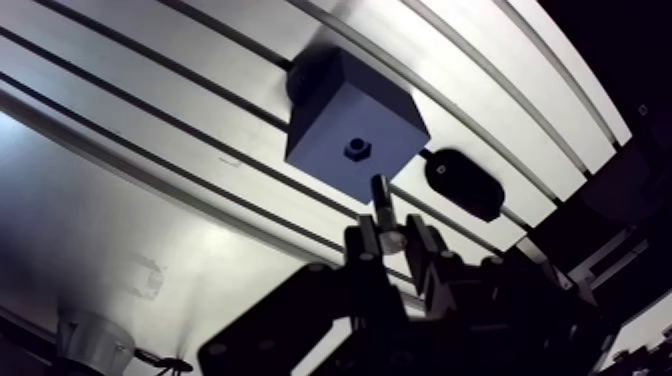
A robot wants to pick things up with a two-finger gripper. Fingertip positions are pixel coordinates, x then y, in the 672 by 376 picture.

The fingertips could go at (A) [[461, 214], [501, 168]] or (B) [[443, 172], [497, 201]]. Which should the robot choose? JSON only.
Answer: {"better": "A", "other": "slips"}

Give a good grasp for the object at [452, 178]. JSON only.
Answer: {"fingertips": [[447, 211], [490, 157]]}

